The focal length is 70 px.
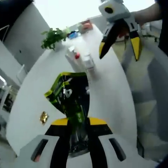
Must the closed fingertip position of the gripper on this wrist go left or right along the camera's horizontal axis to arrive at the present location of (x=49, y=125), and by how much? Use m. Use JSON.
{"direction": "left", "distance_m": 0.149}

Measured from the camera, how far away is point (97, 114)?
0.844 ft

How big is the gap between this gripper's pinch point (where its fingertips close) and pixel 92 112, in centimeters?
16.4

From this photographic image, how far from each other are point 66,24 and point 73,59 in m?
2.351

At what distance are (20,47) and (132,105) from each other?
3.723 m

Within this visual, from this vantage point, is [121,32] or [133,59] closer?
[121,32]

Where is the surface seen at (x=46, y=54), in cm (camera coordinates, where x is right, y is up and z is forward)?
(-62.0, 49.8, 105.9)

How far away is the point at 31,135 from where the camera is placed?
282 mm

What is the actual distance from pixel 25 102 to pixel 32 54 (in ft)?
9.461

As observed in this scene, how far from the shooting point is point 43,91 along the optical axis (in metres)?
0.466

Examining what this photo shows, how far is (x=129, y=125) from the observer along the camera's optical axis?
18.6 centimetres

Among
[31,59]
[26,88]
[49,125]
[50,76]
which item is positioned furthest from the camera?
[31,59]

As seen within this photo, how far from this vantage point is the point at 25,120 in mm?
366

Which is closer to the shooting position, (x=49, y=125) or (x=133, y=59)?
(x=133, y=59)

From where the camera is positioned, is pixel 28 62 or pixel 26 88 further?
pixel 28 62

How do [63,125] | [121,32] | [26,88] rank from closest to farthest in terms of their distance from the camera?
[63,125] < [121,32] < [26,88]

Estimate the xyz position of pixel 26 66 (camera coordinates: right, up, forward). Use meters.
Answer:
(-2.807, 0.881, 2.779)

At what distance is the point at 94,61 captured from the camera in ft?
1.448

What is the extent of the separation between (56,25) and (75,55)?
238.7 centimetres

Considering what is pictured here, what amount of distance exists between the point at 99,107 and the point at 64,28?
2.514 m

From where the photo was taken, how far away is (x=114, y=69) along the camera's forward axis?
34.7 cm

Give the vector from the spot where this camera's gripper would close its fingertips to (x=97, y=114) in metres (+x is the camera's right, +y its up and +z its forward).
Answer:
(0.065, -0.062, 0.134)

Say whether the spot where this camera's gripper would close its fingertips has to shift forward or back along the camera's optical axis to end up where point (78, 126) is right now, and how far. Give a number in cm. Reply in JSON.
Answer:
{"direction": "back", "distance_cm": 2.6}

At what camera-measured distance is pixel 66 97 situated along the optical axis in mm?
108

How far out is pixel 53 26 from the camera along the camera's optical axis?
1722 millimetres

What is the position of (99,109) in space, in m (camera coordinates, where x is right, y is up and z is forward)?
(0.060, -0.096, 0.267)

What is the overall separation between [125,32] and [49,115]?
0.480m
